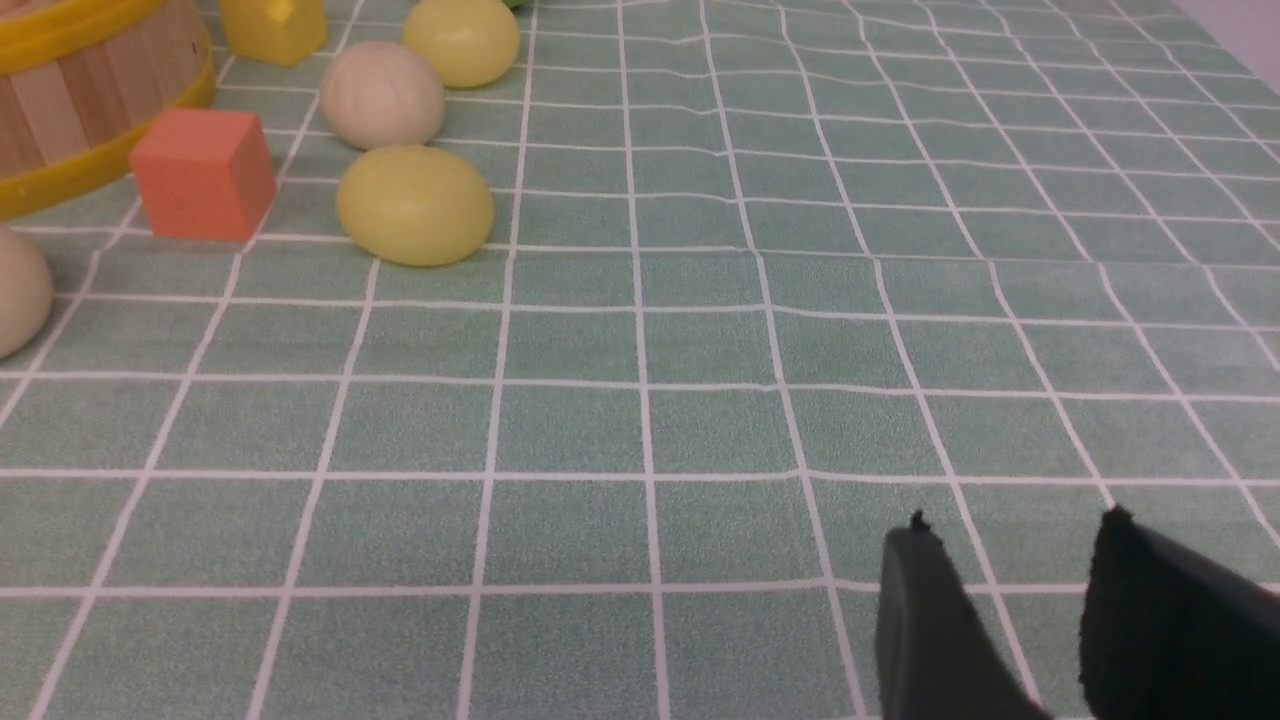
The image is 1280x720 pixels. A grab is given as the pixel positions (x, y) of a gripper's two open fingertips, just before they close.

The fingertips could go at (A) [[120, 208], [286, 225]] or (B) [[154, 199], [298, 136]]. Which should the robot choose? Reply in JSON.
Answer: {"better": "A", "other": "finger_hits_object"}

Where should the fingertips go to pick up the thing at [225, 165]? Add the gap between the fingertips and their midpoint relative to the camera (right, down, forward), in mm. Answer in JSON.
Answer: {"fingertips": [[136, 198], [290, 205]], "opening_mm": 57, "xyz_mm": [-169, -66, 347]}

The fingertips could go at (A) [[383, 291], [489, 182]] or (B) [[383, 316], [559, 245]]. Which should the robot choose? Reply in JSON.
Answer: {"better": "A", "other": "misses"}

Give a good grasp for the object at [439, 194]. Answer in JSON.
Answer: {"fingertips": [[318, 231], [517, 229]]}

